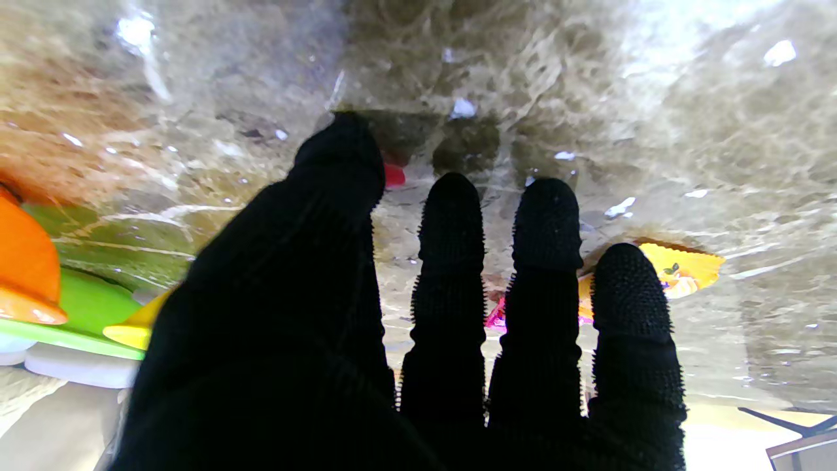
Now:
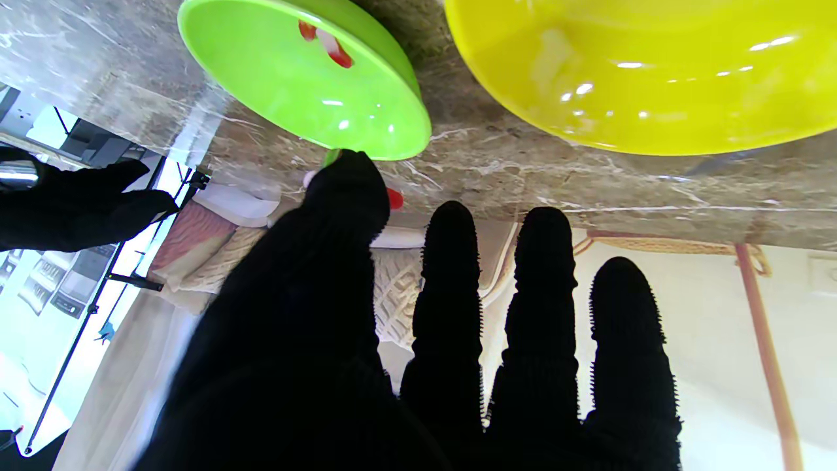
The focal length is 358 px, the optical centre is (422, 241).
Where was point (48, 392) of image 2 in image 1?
out of view
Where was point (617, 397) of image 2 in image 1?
on the gripper
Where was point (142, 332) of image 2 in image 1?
out of view
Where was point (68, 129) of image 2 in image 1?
out of view
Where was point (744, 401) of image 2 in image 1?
out of view
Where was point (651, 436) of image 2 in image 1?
on the gripper
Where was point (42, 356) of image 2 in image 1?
out of view
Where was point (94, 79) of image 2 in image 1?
out of view
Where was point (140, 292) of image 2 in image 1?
out of view
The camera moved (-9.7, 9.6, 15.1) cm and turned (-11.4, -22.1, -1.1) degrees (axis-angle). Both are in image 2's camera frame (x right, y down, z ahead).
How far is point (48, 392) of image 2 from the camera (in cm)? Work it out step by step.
Match in image 1: out of view, so can't triangulate
Estimated depth ≈ 168.8 cm
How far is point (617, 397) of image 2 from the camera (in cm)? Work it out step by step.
Match in image 1: it moves with the camera, so can't triangulate
Estimated depth ≈ 9.6 cm
